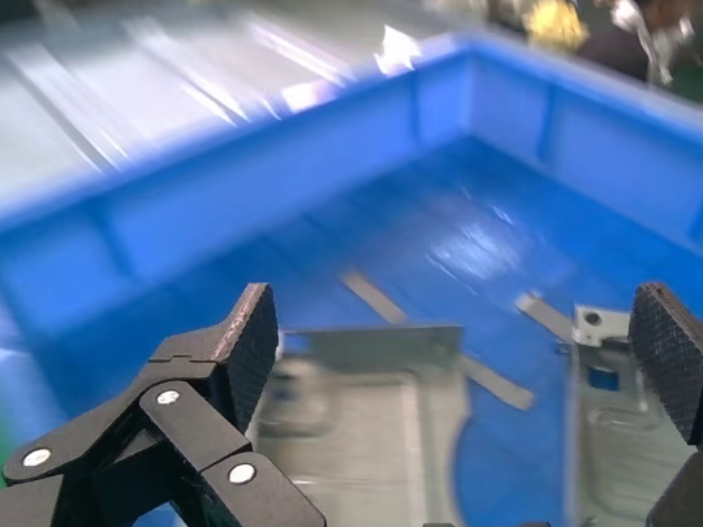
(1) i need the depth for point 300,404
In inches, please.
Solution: 12 in
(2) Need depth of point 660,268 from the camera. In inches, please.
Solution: 15 in
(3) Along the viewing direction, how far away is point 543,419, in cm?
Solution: 29 cm
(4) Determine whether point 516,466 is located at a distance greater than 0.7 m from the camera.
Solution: No
